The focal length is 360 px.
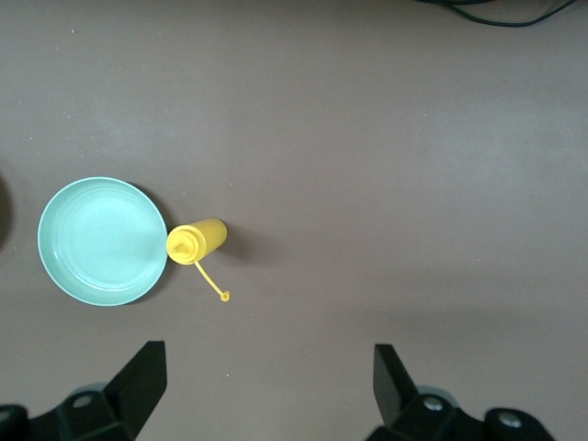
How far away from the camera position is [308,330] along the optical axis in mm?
573

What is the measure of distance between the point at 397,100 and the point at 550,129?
24.1cm

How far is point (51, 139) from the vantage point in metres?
0.545

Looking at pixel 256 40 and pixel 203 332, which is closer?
pixel 256 40

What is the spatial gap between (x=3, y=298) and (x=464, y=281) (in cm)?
74.3

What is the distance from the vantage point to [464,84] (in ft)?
1.756

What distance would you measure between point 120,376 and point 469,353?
0.592 metres

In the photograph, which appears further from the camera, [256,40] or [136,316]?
[136,316]

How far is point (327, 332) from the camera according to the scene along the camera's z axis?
573 mm

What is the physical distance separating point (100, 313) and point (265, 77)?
458 mm

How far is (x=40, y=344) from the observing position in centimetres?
57.7

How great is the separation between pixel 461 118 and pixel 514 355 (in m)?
0.392

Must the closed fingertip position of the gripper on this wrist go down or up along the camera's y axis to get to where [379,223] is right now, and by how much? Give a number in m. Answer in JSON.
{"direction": "up", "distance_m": 0.057}

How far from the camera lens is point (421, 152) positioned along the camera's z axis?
0.545m

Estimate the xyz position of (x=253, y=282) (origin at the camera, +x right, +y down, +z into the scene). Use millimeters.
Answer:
(-69, 96, 566)

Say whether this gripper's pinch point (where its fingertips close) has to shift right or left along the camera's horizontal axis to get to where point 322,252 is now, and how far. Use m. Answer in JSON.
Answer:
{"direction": "right", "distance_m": 0.051}

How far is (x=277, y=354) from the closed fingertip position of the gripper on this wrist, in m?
0.442

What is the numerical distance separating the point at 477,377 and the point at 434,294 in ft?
0.526

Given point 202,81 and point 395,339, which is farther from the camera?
point 395,339

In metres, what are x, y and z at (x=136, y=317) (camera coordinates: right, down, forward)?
(-0.259, 0.154, 0.572)

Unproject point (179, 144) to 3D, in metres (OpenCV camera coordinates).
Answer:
(-0.180, -0.119, 0.546)

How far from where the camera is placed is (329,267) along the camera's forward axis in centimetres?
56.2

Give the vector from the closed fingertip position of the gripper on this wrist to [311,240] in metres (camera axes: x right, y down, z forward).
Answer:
(0.035, -0.031, 0.395)

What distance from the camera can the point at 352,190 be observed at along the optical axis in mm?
551

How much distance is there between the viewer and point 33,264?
0.565 m
